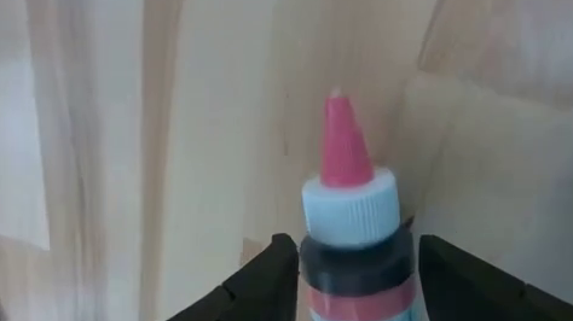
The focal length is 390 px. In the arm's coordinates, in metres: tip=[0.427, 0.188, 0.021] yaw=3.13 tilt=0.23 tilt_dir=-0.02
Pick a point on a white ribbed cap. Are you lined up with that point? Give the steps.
White ribbed cap: at (351, 214)
Going straight down, the gripper lands at: (359, 248)
Error right in the picture ≈ -0.002 m
Error up in the picture ≈ 0.013 m
Picture right, in the arm's axes = (cos(yaw), sin(yaw)) = (cos(3.13), sin(3.13)) = (-1.000, 0.012)
Picture up, in the arm's axes = (-sin(yaw), cos(yaw)) = (-0.012, -1.000)
Move = error right × picture right + error up × picture up = -0.002 × (-1.000, 0.012) + 0.013 × (-0.012, -1.000) = (0.002, -0.013) m
Target = tip + move = (0.427, 0.188) + (0.002, -0.013) = (0.429, 0.175) m
Length of the move = √(0.002² + (-0.013)²) = 0.013 m
Lined up (within 0.02 m)? 0.013 < 0.02, so yes
